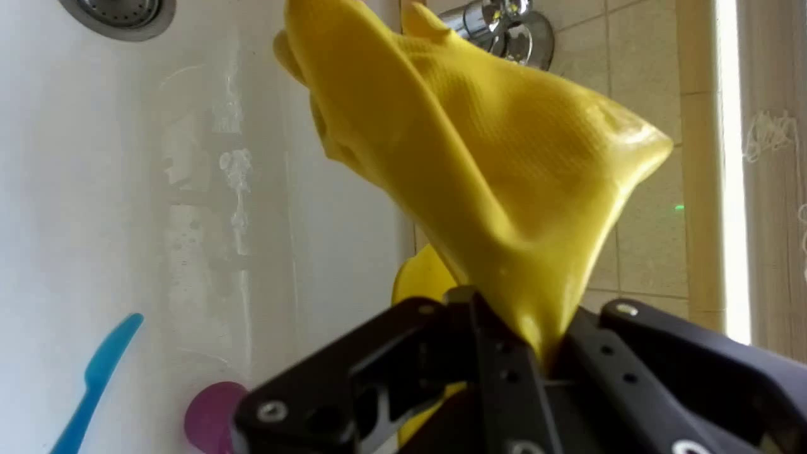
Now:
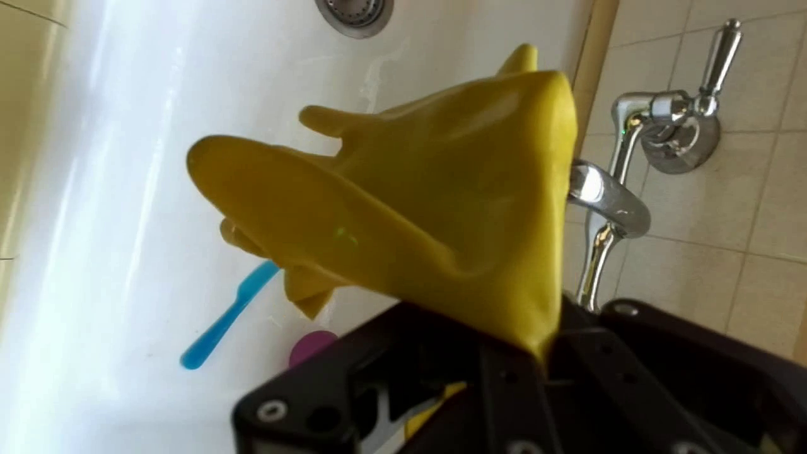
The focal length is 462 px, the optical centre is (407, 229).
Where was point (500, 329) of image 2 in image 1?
on the gripper
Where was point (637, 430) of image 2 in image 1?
on the gripper
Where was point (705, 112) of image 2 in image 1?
[519, 10]
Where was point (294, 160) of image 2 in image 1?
moved
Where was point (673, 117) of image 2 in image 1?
[491, 27]
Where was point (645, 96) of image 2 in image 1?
[457, 13]
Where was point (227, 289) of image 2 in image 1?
[72, 381]
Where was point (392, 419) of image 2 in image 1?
on the gripper
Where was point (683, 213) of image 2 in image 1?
hidden
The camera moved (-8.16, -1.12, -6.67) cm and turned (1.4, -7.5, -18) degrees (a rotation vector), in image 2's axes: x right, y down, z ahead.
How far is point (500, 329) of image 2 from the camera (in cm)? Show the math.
Same point in image 1: it moves with the camera, so can't triangulate
Estimated depth ≈ 10.1 cm
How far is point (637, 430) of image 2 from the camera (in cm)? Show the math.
Same point in image 1: it moves with the camera, so can't triangulate
Estimated depth ≈ 7.4 cm
